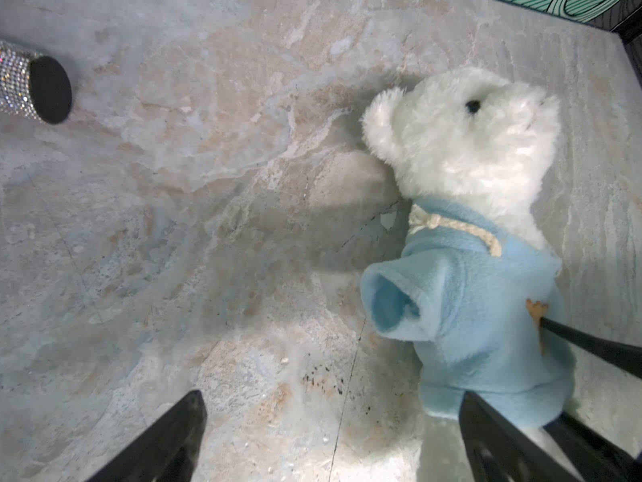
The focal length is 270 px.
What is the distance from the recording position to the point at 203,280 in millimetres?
194

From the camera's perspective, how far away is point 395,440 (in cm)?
19.8

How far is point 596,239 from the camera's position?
12.65 inches

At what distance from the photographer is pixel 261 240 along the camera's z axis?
0.696ft

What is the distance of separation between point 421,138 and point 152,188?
0.197 m

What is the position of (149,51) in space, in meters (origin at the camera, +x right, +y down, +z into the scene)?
(-0.138, -0.143, 0.229)

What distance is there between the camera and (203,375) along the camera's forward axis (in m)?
0.179

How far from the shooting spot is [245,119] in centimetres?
23.6

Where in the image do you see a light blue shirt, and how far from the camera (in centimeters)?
(473, 300), 14.4 centimeters

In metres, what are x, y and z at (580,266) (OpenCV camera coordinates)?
(0.303, 0.028, 0.301)

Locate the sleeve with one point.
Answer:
[390, 304]

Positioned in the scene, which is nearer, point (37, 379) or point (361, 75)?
point (37, 379)

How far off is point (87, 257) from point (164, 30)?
0.185m

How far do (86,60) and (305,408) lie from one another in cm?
29.0

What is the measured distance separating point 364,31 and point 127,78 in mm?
237

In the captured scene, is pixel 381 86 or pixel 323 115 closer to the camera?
pixel 323 115

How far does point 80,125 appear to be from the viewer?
20.0 cm

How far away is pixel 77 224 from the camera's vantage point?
183mm

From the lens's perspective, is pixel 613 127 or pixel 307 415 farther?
pixel 613 127
